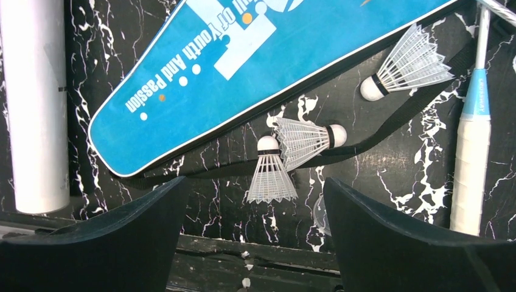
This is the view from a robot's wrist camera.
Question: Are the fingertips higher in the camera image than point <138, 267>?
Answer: Yes.

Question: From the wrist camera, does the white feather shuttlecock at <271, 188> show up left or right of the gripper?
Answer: Right.

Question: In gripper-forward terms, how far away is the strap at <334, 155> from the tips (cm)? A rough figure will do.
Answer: 12cm.

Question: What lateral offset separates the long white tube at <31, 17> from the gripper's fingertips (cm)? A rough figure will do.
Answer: 28cm to the left.

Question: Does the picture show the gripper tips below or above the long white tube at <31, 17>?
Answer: Below.

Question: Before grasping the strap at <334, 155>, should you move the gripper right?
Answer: Yes.

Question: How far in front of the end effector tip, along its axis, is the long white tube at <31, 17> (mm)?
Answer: 247mm.

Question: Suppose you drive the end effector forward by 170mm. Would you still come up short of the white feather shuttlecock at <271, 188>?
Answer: No.

